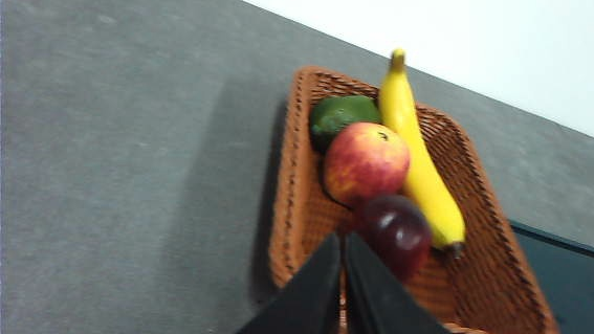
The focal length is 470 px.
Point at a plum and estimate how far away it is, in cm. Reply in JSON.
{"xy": [398, 235], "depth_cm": 31.9}
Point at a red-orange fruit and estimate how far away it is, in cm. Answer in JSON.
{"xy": [366, 162], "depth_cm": 37.0}
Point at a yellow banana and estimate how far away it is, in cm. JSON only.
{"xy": [419, 158], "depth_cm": 43.2}
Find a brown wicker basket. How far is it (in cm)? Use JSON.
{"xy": [492, 295], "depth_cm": 35.1}
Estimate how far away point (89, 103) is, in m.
0.392
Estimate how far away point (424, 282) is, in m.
0.374
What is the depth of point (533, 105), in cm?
84.1
